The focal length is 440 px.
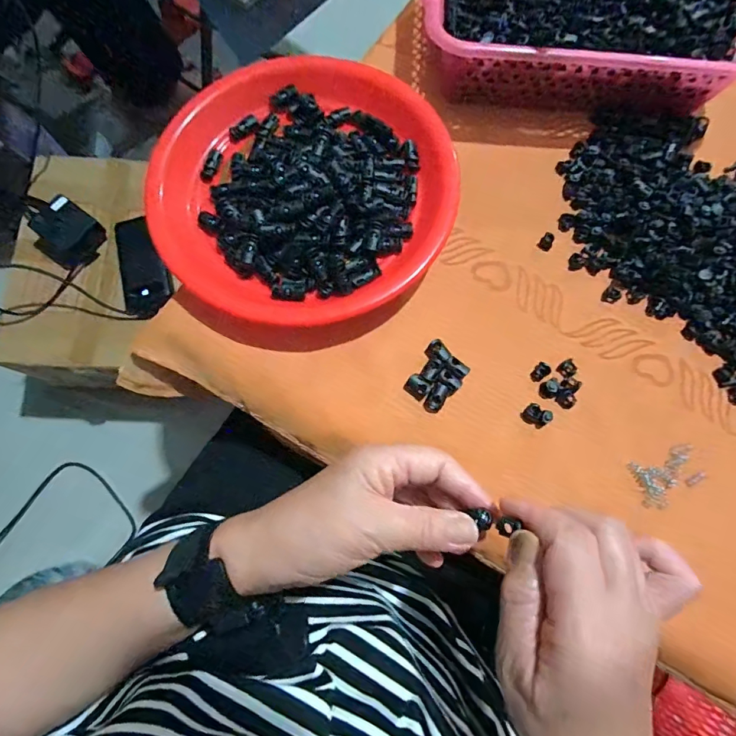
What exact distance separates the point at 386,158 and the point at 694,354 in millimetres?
320

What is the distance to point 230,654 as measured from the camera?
25.4 cm

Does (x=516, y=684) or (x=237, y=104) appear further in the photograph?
(x=237, y=104)

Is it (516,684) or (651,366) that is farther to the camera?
(651,366)

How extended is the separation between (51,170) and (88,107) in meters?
0.255

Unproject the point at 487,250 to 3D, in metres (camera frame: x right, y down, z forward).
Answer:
(0.108, -0.107, 0.400)

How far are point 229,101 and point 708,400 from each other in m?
0.497

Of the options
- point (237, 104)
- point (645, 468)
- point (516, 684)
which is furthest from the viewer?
point (237, 104)

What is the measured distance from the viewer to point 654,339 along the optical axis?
38.6 centimetres

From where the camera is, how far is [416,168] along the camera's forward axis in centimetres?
39.4

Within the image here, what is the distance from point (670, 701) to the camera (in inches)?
22.01

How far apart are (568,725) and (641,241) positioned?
0.371 m

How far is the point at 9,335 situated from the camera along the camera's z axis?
0.654m

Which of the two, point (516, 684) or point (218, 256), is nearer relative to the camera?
point (516, 684)

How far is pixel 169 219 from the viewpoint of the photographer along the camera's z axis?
37.3 centimetres

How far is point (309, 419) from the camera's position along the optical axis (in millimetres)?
355

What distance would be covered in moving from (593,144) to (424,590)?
1.424 feet

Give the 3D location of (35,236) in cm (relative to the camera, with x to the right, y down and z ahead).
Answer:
(-54.8, -21.7, 72.8)

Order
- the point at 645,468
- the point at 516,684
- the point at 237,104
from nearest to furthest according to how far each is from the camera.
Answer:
the point at 516,684
the point at 645,468
the point at 237,104

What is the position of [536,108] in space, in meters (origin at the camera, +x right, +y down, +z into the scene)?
(0.161, -0.248, 0.423)

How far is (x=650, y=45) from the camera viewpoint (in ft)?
1.259

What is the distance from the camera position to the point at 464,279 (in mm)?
395

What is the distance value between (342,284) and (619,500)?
0.279 m
